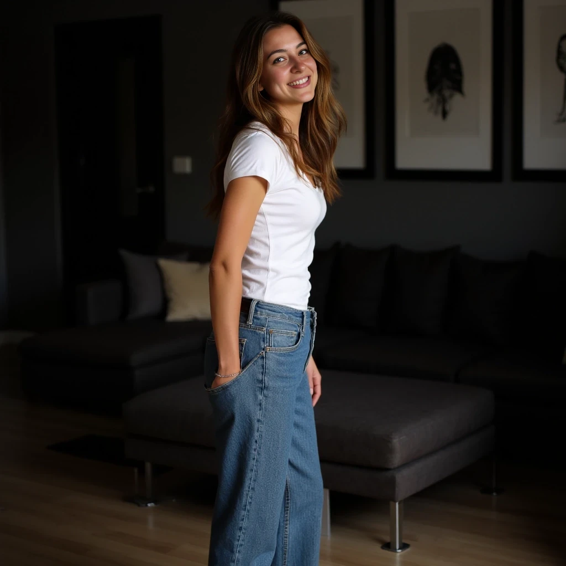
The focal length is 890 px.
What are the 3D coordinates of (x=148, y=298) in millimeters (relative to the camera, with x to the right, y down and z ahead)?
(-816, 93, 5395)

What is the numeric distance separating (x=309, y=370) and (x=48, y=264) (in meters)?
4.65

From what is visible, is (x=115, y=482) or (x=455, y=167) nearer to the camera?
(x=115, y=482)

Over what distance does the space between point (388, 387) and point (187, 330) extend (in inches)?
69.3

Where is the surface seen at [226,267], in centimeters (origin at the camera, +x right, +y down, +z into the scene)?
(-12, -3, 185)

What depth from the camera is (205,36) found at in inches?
231

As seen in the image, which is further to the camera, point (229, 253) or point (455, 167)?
point (455, 167)

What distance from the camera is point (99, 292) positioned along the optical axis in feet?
17.5

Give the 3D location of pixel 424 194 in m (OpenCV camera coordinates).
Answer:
(0.83, -0.52, 5.18)

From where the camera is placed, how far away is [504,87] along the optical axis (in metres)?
4.82

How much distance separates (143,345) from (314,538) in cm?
262

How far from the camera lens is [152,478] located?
3.61 meters

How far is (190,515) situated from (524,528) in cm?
126

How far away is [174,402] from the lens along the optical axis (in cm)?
343

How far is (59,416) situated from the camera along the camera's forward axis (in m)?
4.90

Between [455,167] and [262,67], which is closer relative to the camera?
[262,67]

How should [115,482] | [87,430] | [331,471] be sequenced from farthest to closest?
[87,430] → [115,482] → [331,471]

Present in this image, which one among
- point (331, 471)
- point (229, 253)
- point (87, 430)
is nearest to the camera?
point (229, 253)

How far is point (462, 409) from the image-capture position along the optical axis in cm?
332

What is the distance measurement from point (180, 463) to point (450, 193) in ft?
8.15

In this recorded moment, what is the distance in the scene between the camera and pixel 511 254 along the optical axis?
4.95 m

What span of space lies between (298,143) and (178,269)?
3.40 m

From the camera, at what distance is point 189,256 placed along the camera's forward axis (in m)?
5.65
